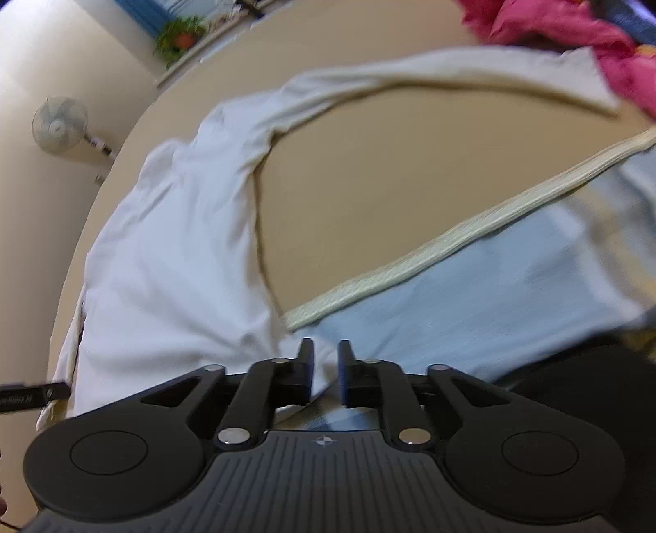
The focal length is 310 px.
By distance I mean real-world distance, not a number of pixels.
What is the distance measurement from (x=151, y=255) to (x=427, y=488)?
373 millimetres

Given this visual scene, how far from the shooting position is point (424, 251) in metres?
0.206

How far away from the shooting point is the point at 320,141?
1.052ft

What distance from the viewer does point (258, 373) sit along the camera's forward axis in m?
0.089

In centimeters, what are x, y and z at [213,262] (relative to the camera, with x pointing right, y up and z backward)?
(-10.4, 1.3, -27.4)

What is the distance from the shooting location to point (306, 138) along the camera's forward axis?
33.7 cm

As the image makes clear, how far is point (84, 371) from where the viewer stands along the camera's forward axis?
352 mm

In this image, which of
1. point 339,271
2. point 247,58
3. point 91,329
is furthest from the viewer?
point 247,58

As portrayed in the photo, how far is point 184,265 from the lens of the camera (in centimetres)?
29.8

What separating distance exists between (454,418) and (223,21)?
2434mm

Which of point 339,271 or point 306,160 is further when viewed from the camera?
point 306,160

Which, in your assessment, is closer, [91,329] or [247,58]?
[91,329]

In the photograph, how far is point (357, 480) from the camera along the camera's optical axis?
0.149 ft

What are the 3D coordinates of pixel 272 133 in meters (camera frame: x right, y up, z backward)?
(-0.067, 0.180, -0.353)

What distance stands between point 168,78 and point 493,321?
2288 mm

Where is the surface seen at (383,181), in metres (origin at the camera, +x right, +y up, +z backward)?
(0.049, 0.081, -0.252)

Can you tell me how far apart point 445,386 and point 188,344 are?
24.1cm

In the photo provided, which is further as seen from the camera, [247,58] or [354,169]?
[247,58]

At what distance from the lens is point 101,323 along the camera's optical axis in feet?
1.192

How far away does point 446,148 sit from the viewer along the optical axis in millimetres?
236

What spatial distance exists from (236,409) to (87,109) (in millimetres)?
2465

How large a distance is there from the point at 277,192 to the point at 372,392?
26.3 centimetres

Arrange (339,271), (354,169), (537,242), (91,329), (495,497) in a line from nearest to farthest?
(495,497) < (537,242) < (339,271) < (354,169) < (91,329)
